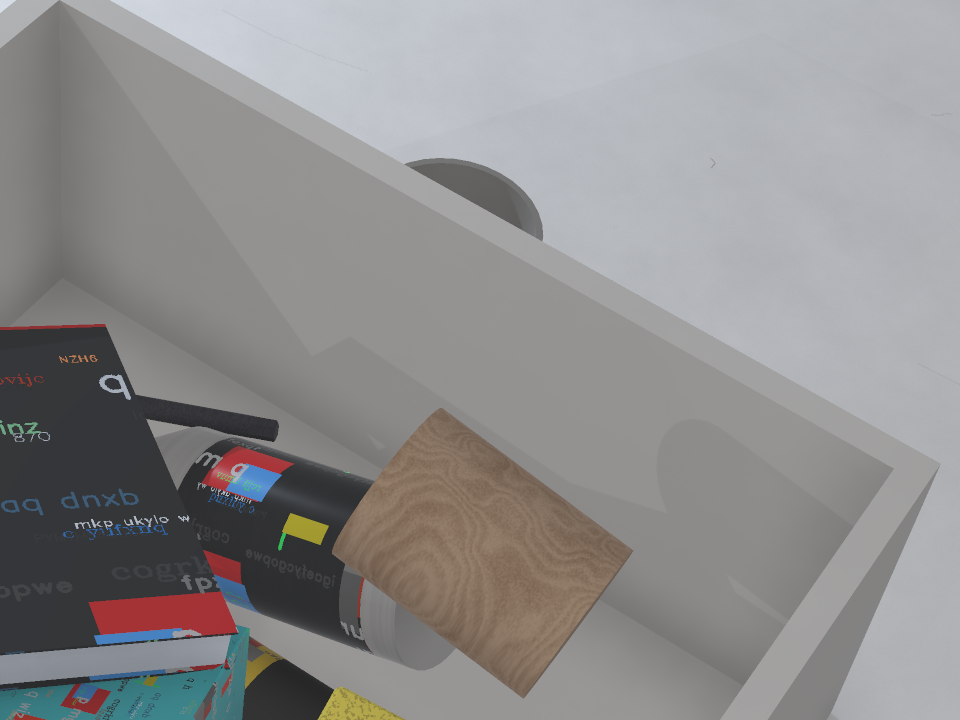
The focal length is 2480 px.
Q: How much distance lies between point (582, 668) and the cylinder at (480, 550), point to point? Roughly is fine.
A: 20 cm.
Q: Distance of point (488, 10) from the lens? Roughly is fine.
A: 126 cm.
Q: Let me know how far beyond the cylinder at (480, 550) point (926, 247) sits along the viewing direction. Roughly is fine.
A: 37 cm.
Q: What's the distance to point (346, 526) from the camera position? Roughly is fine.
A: 83 cm.
